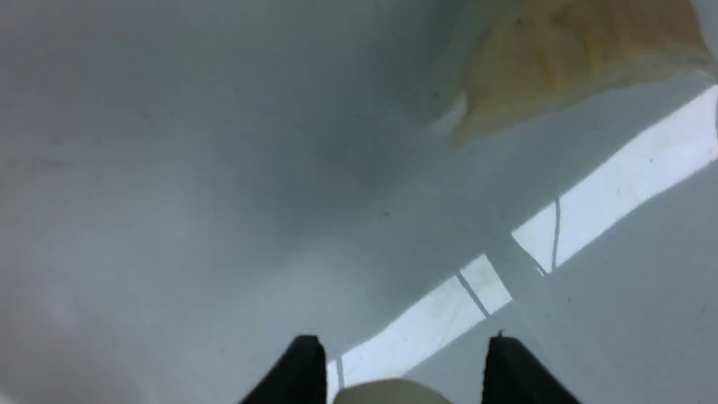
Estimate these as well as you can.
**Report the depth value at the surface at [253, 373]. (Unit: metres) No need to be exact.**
Approximately 0.15m.

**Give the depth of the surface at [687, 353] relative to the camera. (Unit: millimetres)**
The depth is 168mm.

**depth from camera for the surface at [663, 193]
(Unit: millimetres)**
The depth is 148mm.

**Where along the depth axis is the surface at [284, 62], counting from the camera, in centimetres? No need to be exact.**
Close to 12cm.

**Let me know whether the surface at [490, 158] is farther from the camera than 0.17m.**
no

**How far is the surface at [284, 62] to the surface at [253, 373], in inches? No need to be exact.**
Close to 3in.

